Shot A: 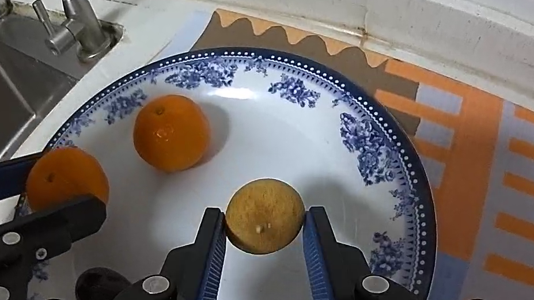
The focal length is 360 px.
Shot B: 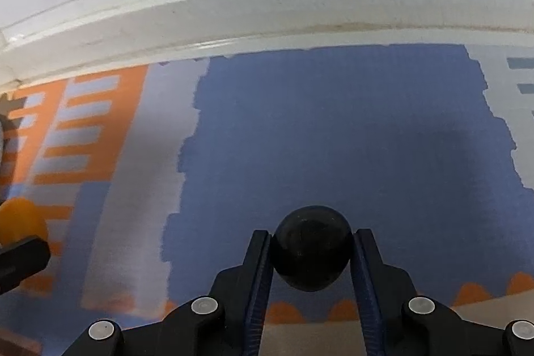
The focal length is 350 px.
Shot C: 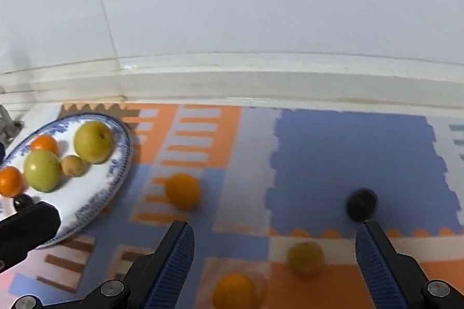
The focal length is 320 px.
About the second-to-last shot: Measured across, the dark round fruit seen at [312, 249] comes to 25 mm.
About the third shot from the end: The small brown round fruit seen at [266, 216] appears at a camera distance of 106 mm.
